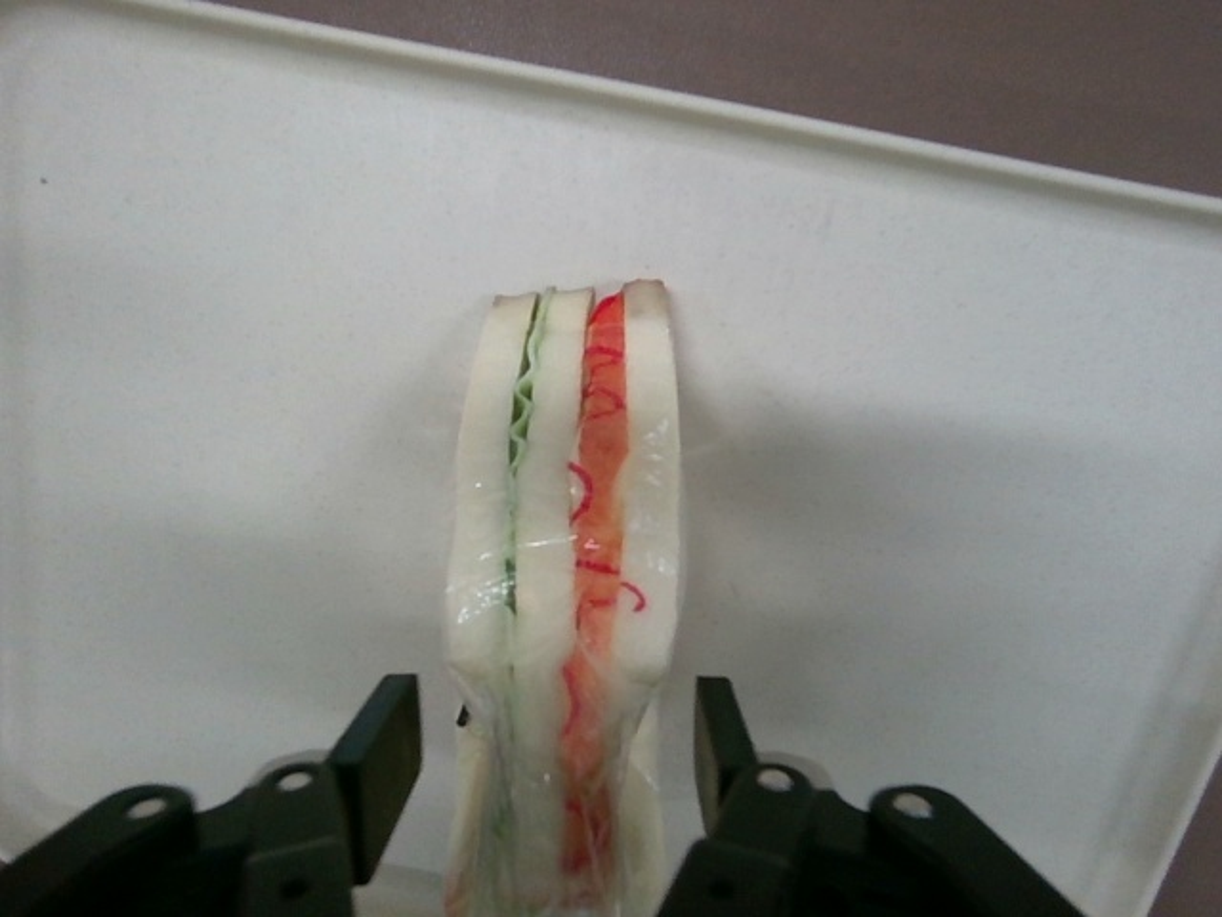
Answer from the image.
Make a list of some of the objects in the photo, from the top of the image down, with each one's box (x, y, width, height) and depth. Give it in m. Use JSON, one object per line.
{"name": "white tray", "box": [0, 0, 1222, 917], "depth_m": 0.203}
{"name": "wrapped sandwich", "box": [447, 281, 233, 636], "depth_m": 0.142}

